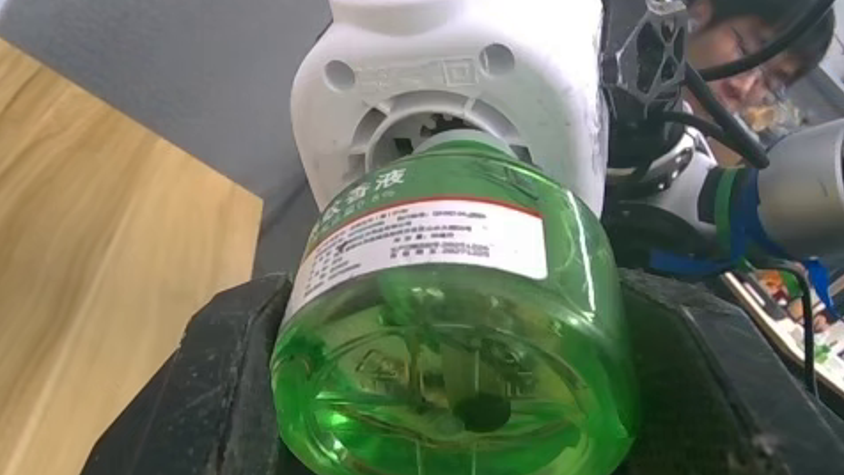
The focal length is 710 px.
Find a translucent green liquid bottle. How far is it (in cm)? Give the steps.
Position in the image: (454, 380)
Edges: (274, 359), (619, 305)
Size in the image = sqrt((619 - 274)^2 + (359 - 305)^2) = 349 px
Physical size ≈ 3.9 cm
Distance = focal length * physical size / size in the image = 710 * 3.9 / 349 = 7.9 cm
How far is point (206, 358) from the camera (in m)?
0.072
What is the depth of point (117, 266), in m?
0.445
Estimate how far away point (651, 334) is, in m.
0.078
